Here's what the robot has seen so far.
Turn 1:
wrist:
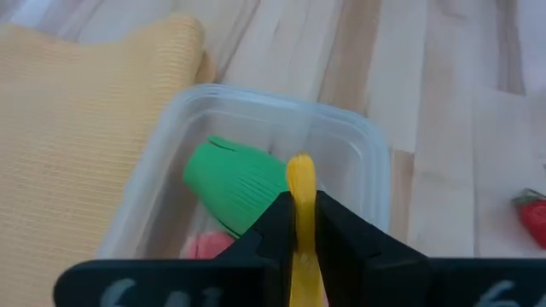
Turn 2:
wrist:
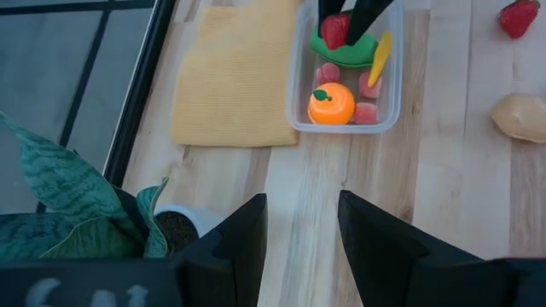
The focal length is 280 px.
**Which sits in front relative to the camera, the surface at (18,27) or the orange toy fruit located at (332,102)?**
the orange toy fruit located at (332,102)

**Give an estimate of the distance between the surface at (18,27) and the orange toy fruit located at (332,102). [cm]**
293.3 cm

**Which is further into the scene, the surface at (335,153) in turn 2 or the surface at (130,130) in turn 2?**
the surface at (130,130) in turn 2

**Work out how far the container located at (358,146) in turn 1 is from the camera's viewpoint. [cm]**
15.3 cm

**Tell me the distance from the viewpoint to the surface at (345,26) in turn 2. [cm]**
27.1 cm

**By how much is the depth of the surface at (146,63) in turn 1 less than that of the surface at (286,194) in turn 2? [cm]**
17.1 cm

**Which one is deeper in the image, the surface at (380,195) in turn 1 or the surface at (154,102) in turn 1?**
the surface at (154,102) in turn 1

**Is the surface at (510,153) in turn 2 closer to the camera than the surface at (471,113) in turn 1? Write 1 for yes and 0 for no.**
0

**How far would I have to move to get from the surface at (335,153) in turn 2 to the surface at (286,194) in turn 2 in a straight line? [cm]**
7.9 cm

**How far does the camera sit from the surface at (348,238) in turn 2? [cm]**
9.3 cm

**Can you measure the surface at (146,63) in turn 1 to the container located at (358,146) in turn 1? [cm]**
13.9 cm

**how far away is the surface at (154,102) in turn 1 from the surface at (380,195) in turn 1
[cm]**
13.3 cm

